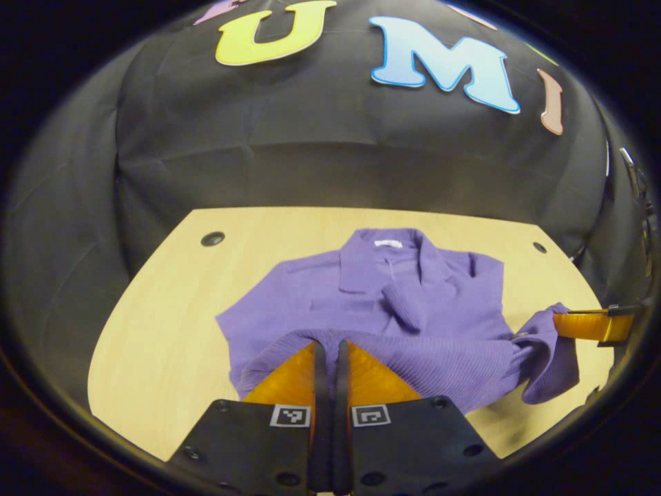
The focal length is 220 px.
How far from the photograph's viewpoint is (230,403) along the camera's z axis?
0.061m

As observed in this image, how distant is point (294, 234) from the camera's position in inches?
18.44

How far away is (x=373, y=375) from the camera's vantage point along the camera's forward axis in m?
0.096

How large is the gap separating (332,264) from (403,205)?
0.316 metres

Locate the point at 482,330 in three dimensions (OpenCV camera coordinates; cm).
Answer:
(20.7, 12.5, 22.8)

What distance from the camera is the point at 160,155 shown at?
1.590ft

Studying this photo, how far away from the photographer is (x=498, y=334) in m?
0.215

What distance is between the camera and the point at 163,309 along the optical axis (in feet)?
0.923

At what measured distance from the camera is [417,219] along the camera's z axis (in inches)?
20.90

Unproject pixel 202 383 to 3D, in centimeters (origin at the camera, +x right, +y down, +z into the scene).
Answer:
(-16.0, 18.9, 18.9)

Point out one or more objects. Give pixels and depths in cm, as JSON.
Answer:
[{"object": "purple sweater", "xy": [372, 303], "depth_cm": 28.3}]

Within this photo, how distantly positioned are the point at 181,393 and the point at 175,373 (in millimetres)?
34

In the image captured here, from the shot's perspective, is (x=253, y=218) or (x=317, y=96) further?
(x=253, y=218)

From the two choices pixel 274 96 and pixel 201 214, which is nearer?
pixel 274 96

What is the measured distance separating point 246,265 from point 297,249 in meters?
0.106

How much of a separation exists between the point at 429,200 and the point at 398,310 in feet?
1.323

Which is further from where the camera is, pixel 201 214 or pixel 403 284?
pixel 201 214

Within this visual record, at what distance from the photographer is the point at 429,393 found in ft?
0.359
